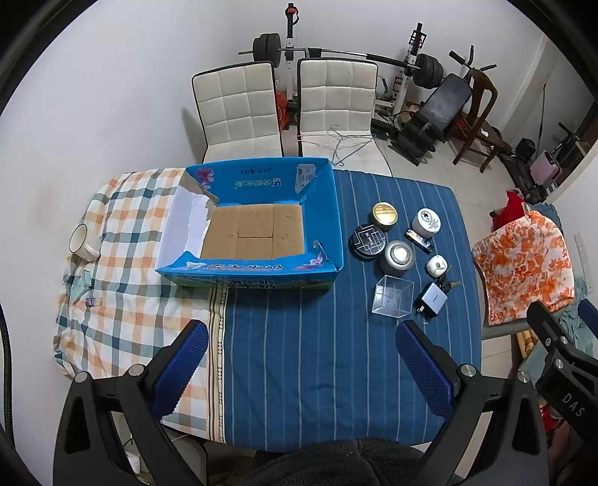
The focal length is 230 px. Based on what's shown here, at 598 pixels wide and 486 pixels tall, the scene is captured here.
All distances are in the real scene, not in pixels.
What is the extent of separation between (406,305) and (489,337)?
60.0cm

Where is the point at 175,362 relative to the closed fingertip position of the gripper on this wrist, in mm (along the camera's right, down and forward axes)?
(-53, 11, -52)

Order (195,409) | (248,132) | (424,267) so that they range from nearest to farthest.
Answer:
(195,409), (424,267), (248,132)

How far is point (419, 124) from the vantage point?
4.551 feet

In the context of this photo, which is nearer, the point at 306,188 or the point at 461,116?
the point at 306,188

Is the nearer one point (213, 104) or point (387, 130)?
point (213, 104)

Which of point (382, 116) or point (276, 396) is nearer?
point (276, 396)

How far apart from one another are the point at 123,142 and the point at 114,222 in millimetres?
375

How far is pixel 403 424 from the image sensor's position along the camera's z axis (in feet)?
1.111

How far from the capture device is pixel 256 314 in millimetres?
438

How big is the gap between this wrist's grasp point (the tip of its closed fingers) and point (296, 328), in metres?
0.317

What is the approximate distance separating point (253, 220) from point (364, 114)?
94.0cm

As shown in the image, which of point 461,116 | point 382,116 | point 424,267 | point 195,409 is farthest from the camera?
point 382,116

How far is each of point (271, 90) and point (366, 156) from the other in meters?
0.567

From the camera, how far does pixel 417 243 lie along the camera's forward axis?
497 mm

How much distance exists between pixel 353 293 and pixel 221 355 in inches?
11.66

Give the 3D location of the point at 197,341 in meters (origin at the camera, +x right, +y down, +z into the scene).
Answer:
(-0.052, 0.044, 0.101)

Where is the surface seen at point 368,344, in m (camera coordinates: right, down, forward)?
(0.134, 0.178, 0.415)

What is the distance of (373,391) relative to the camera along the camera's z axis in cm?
37.5

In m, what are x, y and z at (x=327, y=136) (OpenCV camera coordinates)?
(0.138, -0.614, 1.078)

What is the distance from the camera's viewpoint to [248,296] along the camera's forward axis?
0.452 metres

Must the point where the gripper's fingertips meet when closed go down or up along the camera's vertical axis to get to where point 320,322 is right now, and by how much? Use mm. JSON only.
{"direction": "down", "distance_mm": 99}

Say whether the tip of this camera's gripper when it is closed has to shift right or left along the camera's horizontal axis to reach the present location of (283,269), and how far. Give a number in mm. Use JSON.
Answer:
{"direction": "left", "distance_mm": 30}

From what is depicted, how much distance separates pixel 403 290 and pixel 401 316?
5.9 cm

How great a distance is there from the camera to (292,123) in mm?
1727

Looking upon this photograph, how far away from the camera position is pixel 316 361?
1.320 ft

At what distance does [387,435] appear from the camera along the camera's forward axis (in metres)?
0.333
